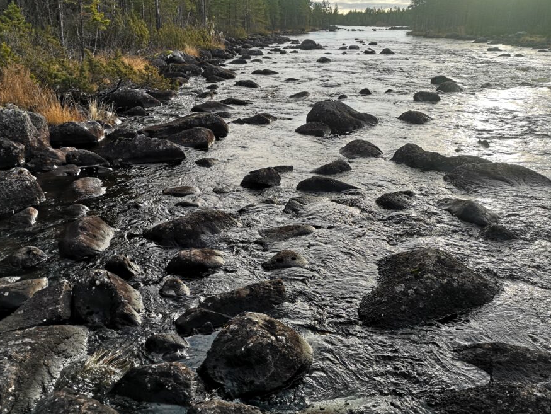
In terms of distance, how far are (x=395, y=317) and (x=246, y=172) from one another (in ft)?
19.7

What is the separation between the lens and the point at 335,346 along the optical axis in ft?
15.1

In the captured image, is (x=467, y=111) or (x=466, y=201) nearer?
(x=466, y=201)

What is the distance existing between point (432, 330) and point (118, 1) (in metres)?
50.7

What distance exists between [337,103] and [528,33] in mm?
69750

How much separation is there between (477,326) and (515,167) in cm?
605

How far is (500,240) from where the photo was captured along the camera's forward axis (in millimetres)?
6943

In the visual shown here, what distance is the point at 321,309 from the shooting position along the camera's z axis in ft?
17.3

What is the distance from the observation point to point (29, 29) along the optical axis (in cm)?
2035

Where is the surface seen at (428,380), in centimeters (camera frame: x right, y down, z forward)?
(139, 158, 412)

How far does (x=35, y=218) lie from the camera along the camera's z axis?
743 centimetres

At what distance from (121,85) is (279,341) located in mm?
17780

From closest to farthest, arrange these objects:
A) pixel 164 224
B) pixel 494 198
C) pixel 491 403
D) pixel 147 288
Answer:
pixel 491 403 → pixel 147 288 → pixel 164 224 → pixel 494 198

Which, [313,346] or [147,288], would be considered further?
[147,288]

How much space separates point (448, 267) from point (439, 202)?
326cm

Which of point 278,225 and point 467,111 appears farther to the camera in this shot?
point 467,111

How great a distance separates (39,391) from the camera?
12.3 feet

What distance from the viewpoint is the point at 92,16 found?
24.2m

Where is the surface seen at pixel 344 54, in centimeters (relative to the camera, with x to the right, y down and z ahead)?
(660, -1453, 4377)

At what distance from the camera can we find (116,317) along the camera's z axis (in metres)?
4.82

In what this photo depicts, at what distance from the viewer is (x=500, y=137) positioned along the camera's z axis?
13.6 m

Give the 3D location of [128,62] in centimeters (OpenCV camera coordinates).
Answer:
(-725, -715, 2239)

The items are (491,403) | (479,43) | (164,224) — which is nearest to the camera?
(491,403)
